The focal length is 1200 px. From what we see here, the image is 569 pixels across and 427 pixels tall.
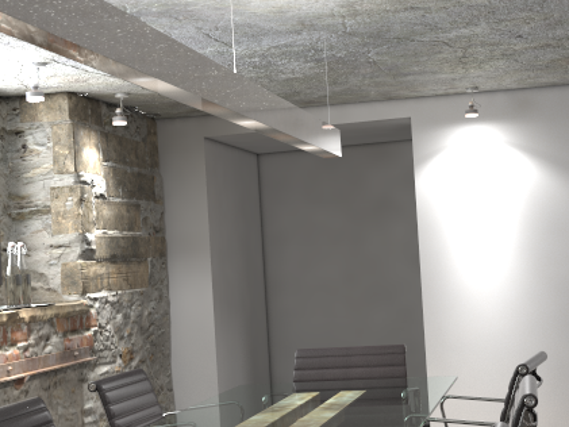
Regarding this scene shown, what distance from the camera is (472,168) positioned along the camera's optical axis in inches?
279

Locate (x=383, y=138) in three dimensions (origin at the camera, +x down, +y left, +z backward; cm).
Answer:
(-52, -69, -832)

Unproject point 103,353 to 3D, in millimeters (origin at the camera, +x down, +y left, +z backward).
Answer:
(734, 948, -6332)

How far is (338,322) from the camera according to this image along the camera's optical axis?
861 centimetres

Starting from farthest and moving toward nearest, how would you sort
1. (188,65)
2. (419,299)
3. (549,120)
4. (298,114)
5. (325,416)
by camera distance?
(419,299) > (549,120) > (298,114) > (325,416) > (188,65)

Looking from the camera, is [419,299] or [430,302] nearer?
[430,302]

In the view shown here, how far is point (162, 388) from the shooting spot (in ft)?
23.8

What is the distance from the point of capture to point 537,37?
17.5ft

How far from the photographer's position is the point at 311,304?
8.66 meters

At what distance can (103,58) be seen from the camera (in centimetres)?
239

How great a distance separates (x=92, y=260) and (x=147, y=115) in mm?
1433

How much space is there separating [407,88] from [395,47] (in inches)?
53.4

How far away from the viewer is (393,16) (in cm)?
472

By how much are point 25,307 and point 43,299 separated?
0.74 meters

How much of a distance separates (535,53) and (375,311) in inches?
126

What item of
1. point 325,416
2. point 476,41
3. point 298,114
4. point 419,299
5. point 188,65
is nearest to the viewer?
point 188,65

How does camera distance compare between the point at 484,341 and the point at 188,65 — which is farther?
the point at 484,341

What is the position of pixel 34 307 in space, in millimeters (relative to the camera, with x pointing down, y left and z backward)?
(432, 1147, -5562)

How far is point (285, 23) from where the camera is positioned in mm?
4746

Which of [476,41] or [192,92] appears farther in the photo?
[476,41]

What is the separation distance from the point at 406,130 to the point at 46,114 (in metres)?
2.64

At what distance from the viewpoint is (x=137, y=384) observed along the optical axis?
14.7ft

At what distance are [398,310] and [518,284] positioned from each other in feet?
5.40
